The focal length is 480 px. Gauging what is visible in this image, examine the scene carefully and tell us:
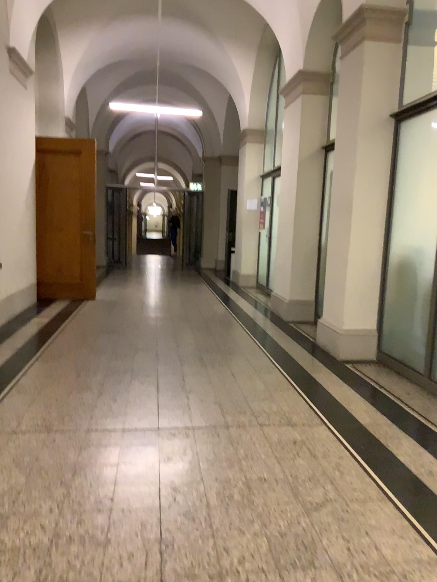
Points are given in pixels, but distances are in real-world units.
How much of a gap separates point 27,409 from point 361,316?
2.95 meters

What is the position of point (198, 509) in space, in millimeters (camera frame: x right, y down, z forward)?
(-81, 929, 1995)

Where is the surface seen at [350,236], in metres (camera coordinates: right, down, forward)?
(1.22, -0.44, 4.43)

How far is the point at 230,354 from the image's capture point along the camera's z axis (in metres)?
4.37

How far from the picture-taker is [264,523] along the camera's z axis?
6.31 feet

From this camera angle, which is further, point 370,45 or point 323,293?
point 323,293

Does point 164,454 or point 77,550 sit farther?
point 164,454

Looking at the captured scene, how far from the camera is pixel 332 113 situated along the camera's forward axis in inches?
184

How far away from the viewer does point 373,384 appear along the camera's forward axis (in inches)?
146

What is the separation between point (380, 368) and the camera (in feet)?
13.5

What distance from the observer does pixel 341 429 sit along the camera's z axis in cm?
285

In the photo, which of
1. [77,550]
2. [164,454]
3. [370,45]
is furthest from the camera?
[370,45]

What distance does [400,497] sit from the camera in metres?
2.14

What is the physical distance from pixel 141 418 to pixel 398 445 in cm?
147

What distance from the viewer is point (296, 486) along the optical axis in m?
2.20

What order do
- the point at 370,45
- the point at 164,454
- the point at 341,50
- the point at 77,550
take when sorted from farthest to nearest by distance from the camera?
the point at 341,50 > the point at 370,45 > the point at 164,454 > the point at 77,550

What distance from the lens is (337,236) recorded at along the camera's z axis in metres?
4.64

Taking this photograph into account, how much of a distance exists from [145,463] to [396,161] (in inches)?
128

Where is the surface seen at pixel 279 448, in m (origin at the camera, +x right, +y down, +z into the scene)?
(0.33, 0.87, 2.58)

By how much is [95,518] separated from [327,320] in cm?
330

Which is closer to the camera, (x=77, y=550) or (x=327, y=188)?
(x=77, y=550)

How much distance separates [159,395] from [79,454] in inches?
36.5

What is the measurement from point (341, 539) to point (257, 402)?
1422mm
